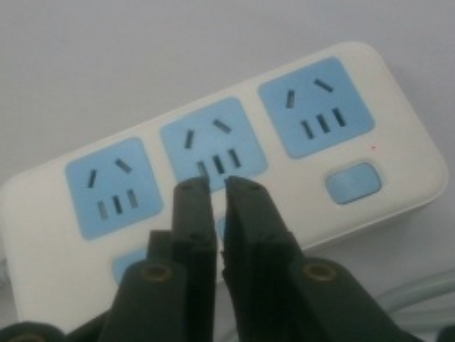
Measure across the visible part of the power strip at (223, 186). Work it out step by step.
Actual span ≈ 16.3 cm
Edge pixels: (9, 271), (413, 112)
Apparent span = √((413 − 9)² + (271 − 112)²) = 434 px
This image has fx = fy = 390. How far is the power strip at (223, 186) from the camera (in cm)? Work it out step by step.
Depth = focal length × actual span / apparent span = 390 × 16.3 / 434 = 14.6 cm
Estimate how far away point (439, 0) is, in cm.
18.2
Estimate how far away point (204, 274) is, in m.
0.077
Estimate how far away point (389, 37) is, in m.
0.182
